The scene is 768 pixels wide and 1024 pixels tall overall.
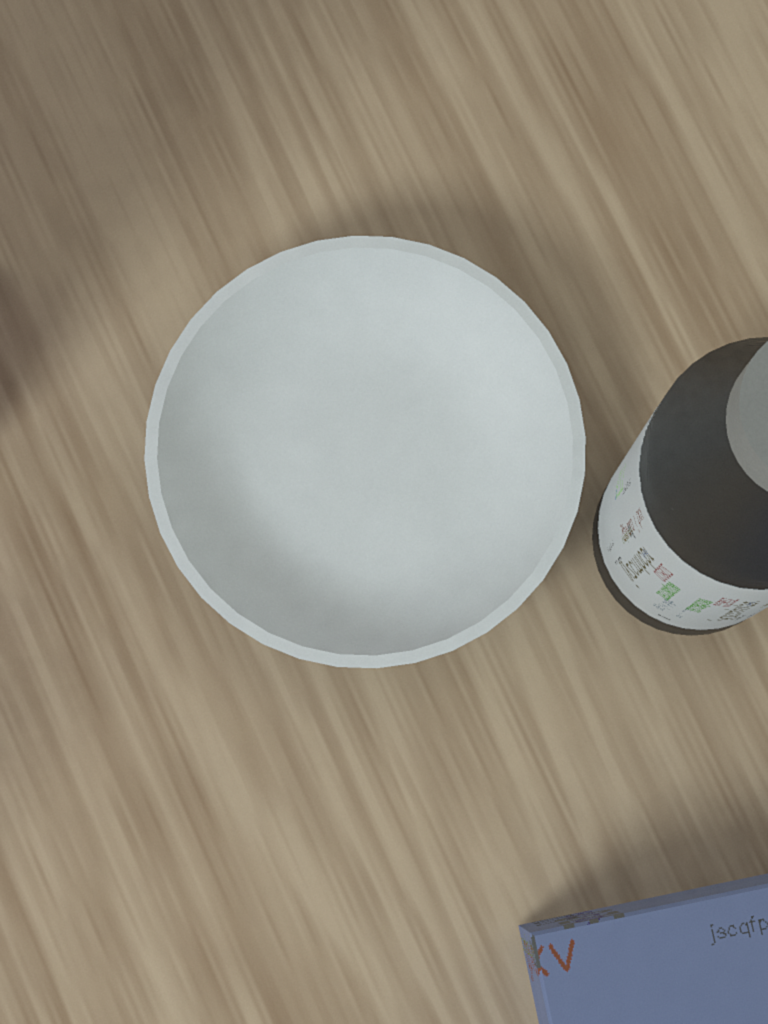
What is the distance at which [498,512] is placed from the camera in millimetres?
474

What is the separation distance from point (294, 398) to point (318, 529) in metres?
0.034

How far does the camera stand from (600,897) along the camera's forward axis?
0.465 meters

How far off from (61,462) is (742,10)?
21.2 cm

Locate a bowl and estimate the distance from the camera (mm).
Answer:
(365, 452), 479 mm

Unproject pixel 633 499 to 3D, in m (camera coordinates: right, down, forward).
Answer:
(0.052, -0.003, 0.402)

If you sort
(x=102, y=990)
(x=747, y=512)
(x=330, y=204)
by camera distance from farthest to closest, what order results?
(x=330, y=204)
(x=102, y=990)
(x=747, y=512)

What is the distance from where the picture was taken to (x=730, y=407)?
0.340 m

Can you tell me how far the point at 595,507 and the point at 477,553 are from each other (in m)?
0.033

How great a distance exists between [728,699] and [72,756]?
16.1 centimetres

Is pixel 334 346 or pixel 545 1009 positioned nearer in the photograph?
pixel 545 1009

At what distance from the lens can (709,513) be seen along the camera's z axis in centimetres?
36.3

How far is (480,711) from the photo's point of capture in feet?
1.551

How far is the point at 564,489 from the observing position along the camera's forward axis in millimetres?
461

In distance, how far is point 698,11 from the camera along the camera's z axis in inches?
19.80

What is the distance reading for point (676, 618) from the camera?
0.449 meters

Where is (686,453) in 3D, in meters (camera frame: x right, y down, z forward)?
(0.057, -0.011, 0.363)

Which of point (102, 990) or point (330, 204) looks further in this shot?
point (330, 204)
